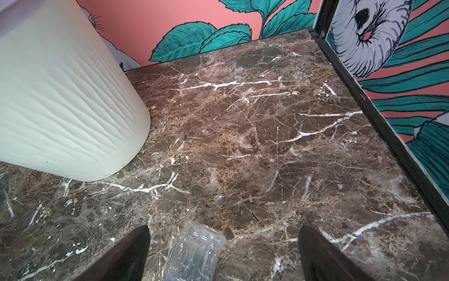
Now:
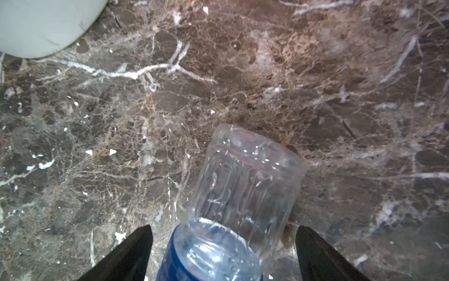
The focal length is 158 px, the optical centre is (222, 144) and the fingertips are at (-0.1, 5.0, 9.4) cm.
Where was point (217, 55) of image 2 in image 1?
[191, 179]
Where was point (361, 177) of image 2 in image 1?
[263, 243]
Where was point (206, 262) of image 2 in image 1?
out of view
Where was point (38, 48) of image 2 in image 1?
[96, 177]
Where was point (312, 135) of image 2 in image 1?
[238, 221]
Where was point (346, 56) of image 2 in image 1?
[250, 179]
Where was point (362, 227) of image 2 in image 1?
[267, 275]
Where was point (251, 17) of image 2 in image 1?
[208, 161]
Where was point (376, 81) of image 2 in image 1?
[264, 191]
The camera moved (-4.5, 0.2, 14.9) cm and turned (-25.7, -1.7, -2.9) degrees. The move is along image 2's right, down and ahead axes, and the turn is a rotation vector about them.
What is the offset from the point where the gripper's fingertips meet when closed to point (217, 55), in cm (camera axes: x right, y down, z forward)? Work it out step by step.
In image 1: (191, 179)
Lens distortion: small, but non-square pixels can throw off triangulation
Estimated depth ≈ 15.1 cm
Right of the camera ≈ -0.5 cm
Down from the camera ≈ -8.0 cm
From the fingertips = (right, down, depth) - fingertips = (-0.5, -8.0, 15.1) - (-0.1, 5.0, 9.4) = (-0.4, -13.0, 5.7) cm
Between the fingers? no
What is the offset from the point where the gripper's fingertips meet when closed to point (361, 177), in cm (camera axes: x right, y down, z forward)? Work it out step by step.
In image 1: (263, 243)
Lens distortion: small
Without the rotation = (263, 243) rotated by (25.7, 1.7, 2.9) degrees = (259, 164)
Shift in x = 259 - 361 = -102 px
Pixels from centre = 259 - 222 = 37 px
Depth = (focal length · move right - pixels from centre · move ahead) / shift = (158 · (-4.5) - 37 · 14.9) / (-102) = (-711 - 551.3) / (-102) = -1262.3 / (-102) = 12.4 cm
Right of the camera ≈ 11.0 cm
Down from the camera ≈ 2.4 cm
From the fingertips = (right, down, depth) - fingertips = (11.0, 2.4, 12.4) - (-0.1, 5.0, 9.4) = (11.1, -2.6, 3.0) cm
Between the fingers? no
